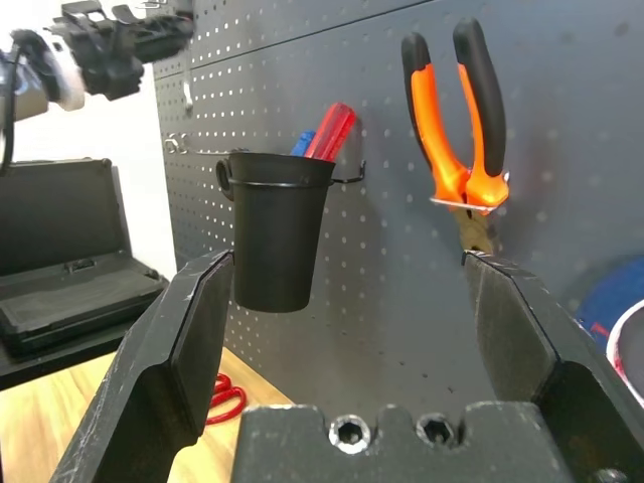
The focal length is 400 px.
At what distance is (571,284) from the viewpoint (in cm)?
22.7

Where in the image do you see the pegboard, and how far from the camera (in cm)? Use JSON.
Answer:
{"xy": [382, 251], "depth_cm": 33.5}

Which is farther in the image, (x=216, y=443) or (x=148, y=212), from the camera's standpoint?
(x=148, y=212)

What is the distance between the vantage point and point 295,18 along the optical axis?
0.371m

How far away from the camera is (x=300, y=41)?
369mm

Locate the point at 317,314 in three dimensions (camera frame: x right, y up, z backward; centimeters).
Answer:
(-0.1, -7.9, -42.2)

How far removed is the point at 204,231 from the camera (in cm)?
60.4

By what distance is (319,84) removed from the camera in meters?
0.359

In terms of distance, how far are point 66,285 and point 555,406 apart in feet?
3.874

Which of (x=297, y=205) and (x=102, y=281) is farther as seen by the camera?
(x=102, y=281)

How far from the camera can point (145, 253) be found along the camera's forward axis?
1.332 m

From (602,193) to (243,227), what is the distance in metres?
0.223

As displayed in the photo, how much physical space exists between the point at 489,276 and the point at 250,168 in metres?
0.209

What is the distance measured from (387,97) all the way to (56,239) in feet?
4.473

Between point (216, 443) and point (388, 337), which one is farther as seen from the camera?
point (216, 443)

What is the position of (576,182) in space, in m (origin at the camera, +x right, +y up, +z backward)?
(0.141, 0.031, -0.217)

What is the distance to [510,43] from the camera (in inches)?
9.10

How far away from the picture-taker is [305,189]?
0.940 feet
